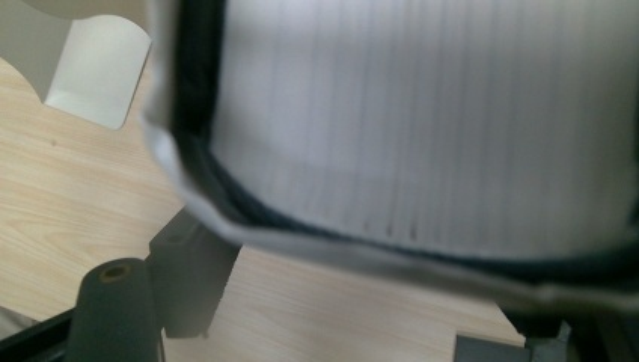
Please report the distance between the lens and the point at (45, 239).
The point at (45, 239) sits about 11 inches away.
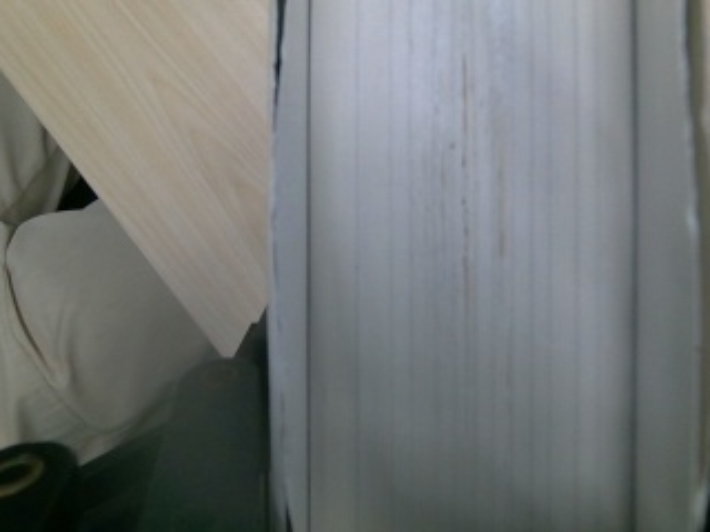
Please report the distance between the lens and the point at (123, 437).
The point at (123, 437) sits about 16 inches away.
